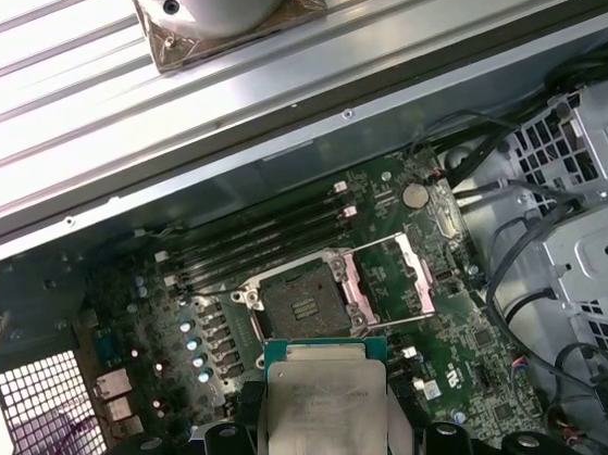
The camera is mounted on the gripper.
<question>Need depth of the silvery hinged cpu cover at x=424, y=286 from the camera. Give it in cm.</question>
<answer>28.6 cm</answer>
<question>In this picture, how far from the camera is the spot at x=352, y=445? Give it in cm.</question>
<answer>15.2 cm</answer>
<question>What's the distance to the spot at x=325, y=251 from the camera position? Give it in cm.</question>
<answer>34.0 cm</answer>
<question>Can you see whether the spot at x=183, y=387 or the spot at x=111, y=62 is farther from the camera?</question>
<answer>The spot at x=111, y=62</answer>
